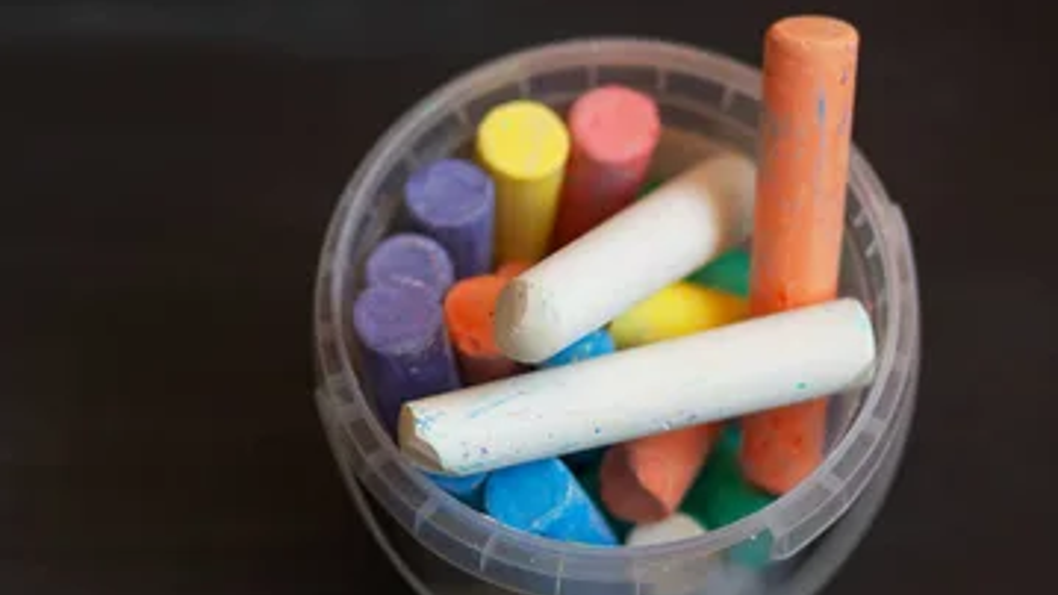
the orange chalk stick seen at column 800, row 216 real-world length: 10.3 centimeters
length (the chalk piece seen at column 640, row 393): 10.3 centimeters
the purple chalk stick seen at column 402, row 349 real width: 1.9 centimeters
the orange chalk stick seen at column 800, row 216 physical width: 1.8 centimeters
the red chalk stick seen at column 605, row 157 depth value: 60.7 centimeters
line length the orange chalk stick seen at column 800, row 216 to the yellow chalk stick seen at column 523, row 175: 6.6 centimeters
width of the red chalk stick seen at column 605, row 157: 1.9 centimeters
